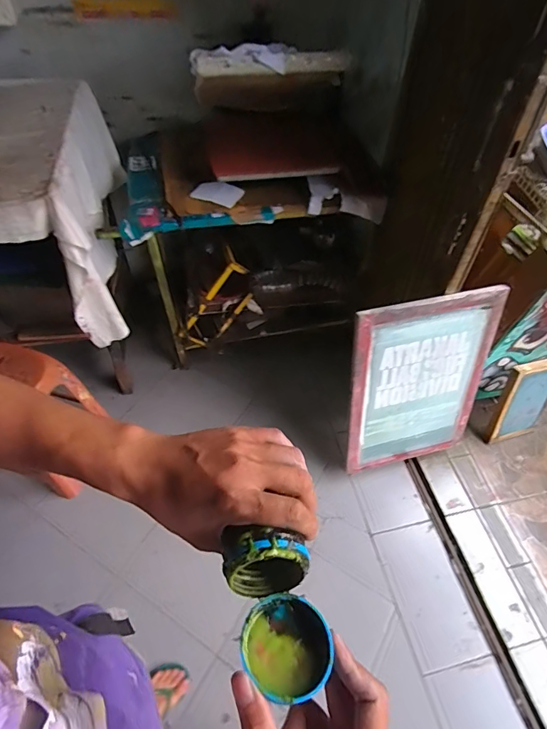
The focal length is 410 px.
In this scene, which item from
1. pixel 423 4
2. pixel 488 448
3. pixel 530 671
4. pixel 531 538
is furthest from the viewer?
pixel 488 448

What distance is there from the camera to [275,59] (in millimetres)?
1070

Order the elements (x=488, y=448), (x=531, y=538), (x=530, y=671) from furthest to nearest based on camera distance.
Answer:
1. (x=488, y=448)
2. (x=531, y=538)
3. (x=530, y=671)

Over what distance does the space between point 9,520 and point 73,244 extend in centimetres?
99.9

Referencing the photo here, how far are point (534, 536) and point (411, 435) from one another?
54.4 cm

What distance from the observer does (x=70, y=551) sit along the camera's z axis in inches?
55.88

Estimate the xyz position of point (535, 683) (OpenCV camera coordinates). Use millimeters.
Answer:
(752, 915, 1187)

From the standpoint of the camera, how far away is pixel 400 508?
150.0 centimetres

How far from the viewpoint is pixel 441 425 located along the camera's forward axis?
149.8 cm

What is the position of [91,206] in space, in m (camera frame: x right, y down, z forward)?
(-0.571, -0.496, 1.300)

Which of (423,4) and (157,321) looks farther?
(157,321)

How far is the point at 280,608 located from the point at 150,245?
1245 mm

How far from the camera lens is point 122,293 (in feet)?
6.795

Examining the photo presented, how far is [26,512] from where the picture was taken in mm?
1448

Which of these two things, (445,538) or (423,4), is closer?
(423,4)

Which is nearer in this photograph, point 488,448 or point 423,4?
point 423,4

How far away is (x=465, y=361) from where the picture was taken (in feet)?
4.343

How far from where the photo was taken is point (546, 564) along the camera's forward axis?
1.392m

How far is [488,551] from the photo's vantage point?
1409 millimetres

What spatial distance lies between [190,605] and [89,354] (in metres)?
1.024

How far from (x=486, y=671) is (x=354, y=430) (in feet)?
2.575

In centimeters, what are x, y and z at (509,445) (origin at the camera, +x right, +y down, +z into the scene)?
(95.8, 32.8, 168.1)

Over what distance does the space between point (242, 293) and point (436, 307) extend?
719 mm
